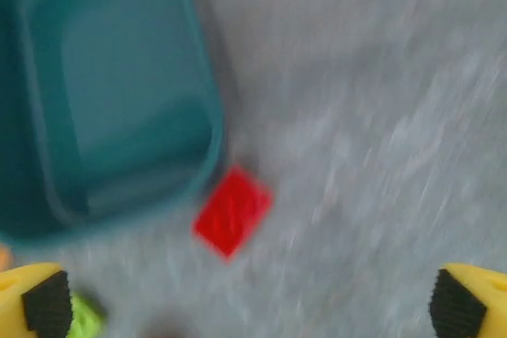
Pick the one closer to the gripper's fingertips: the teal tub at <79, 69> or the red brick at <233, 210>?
The red brick.
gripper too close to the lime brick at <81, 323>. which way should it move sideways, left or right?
Right.
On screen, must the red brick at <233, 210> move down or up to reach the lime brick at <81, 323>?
Down.
